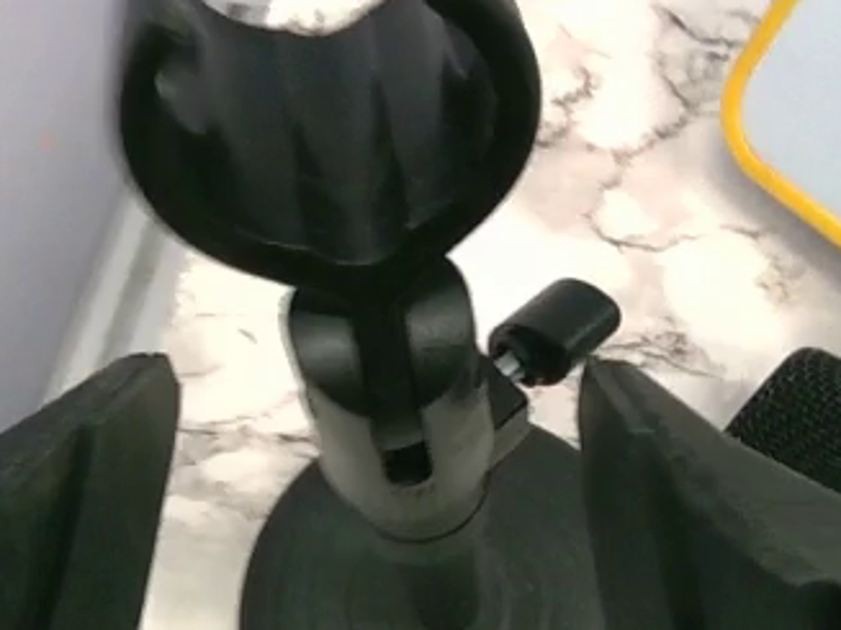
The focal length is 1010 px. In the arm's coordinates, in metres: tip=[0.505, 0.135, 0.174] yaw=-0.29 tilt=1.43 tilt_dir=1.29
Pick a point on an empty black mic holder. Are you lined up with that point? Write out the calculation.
Empty black mic holder: at (361, 117)
Going straight down, the gripper lands at: (374, 384)
Error right in the image ≈ 0.005 m
Error up in the image ≈ 0.006 m
Image right, in the arm's axes = (cos(yaw), sin(yaw)) = (cos(-0.29), sin(-0.29)) = (0.958, -0.286)
Image up, in the arm's axes = (-sin(yaw), cos(yaw)) = (0.286, 0.958)
Move = error right × image right + error up × image up = 0.005 × (0.958, -0.286) + 0.006 × (0.286, 0.958) = (0.007, 0.004) m
Target = tip + move = (0.505, 0.135) + (0.007, 0.004) = (0.512, 0.139) m
Length of the move = √(0.007² + 0.004²) = 0.008 m
Lined up (within 0.02 m)? 0.008 < 0.02, so yes
